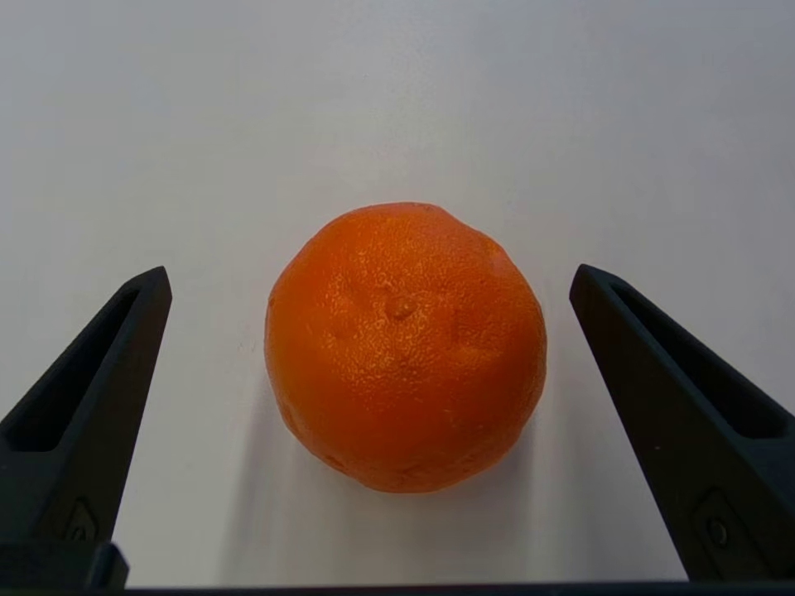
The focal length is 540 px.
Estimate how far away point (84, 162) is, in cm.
24.1
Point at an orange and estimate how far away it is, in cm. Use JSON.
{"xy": [404, 348], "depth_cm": 11.2}
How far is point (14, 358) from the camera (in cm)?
20.8
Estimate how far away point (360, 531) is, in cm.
16.7
